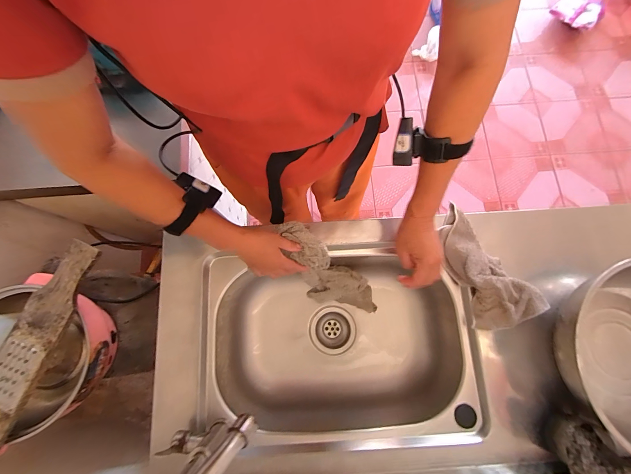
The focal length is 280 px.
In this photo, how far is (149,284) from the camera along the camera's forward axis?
0.653m

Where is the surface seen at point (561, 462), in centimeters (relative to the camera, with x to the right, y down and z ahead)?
(40.2, 36.8, 45.7)

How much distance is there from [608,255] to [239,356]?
2.539 ft

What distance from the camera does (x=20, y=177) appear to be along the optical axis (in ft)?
2.090

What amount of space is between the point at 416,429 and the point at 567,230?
1.580 feet

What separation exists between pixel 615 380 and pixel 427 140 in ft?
1.831

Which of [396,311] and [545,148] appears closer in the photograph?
[396,311]

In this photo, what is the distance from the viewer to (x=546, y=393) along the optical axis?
51.1cm

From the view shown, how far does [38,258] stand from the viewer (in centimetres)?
72.2

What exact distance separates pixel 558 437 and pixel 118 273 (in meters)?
0.871

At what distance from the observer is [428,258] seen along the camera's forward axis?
0.445m

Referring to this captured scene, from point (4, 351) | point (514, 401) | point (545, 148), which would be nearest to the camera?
point (4, 351)

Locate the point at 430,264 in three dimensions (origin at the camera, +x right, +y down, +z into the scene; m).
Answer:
(0.182, 0.043, 0.443)

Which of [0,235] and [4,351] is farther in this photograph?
[0,235]

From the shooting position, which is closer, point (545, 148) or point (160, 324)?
point (160, 324)

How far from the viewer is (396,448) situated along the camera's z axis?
20.06 inches

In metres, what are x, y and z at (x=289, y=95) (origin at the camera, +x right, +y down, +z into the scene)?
(-0.022, -0.119, 0.236)

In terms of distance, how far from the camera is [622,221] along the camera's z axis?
575 millimetres

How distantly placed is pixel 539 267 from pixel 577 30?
2.002 m

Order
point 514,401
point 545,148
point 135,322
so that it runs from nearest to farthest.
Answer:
point 514,401 < point 135,322 < point 545,148

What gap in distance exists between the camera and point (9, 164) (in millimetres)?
628

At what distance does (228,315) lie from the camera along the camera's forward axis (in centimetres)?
60.7

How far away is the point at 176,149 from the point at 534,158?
1.703m
